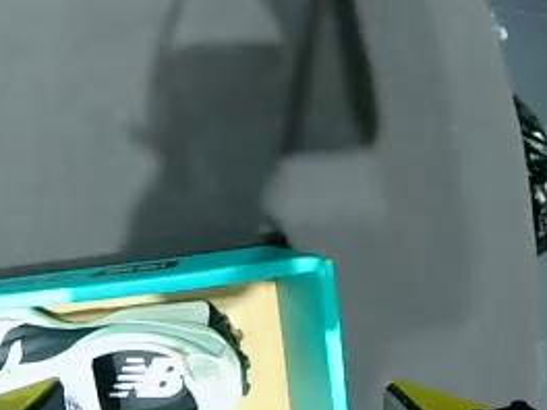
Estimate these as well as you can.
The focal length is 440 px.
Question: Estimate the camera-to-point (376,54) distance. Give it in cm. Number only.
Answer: 38.9

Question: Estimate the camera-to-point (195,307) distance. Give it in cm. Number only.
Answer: 33.1

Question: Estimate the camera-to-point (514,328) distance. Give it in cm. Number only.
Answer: 40.2

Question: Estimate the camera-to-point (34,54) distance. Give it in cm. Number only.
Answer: 33.5

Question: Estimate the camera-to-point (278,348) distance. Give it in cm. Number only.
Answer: 35.4

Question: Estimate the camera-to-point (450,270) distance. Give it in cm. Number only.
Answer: 39.0

